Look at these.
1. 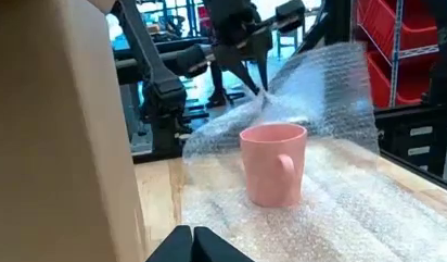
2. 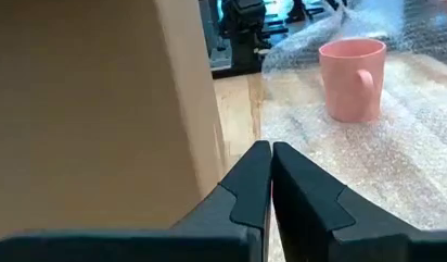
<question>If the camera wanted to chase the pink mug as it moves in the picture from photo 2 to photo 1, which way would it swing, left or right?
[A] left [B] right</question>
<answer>A</answer>
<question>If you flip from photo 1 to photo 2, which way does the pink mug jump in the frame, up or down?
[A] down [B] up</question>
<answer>B</answer>
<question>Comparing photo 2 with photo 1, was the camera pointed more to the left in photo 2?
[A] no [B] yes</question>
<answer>B</answer>
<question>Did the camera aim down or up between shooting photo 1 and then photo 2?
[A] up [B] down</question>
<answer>B</answer>
